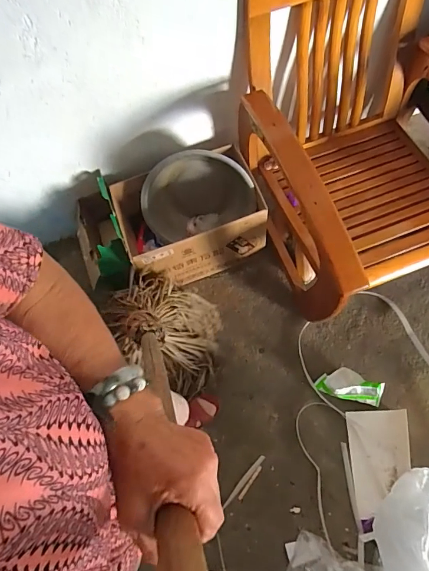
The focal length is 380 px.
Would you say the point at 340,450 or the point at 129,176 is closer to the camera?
the point at 340,450

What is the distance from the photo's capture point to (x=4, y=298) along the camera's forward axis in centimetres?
31.7

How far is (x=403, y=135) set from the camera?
1328 millimetres

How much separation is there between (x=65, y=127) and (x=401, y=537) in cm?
134.6

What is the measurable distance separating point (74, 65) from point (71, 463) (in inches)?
38.37

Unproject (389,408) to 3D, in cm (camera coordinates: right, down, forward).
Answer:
(56.0, 39.3, 119.1)

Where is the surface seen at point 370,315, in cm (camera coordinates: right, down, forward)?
(55.7, 10.7, 132.2)

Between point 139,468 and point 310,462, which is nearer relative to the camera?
point 139,468

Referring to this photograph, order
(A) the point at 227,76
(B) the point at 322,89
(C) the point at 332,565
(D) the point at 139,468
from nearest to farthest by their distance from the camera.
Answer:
(D) the point at 139,468, (C) the point at 332,565, (A) the point at 227,76, (B) the point at 322,89

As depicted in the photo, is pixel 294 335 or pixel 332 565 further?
pixel 294 335

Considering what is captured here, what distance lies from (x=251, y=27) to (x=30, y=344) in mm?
1038

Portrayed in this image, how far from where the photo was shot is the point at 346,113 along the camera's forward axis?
4.677 feet

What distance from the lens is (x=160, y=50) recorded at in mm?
1004

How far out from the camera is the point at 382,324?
1311mm

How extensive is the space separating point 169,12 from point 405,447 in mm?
1347

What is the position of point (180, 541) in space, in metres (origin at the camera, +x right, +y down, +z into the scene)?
(-0.022, 0.175, 0.264)

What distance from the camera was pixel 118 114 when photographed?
111.1 cm

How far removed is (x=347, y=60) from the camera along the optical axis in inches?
51.19

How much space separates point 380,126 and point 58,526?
1514 millimetres

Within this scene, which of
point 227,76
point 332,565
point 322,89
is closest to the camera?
point 332,565

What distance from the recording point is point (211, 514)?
0.995 ft

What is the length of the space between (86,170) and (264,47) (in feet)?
2.14

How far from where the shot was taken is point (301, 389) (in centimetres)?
124.2
